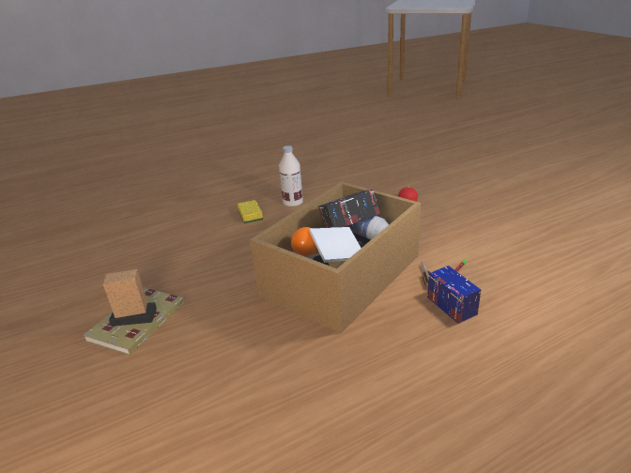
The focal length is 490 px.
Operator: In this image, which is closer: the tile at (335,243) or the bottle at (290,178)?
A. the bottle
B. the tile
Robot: B. the tile
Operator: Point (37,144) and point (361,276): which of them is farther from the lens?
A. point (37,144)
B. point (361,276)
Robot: A. point (37,144)
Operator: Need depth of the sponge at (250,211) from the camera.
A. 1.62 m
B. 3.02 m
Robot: A. 1.62 m
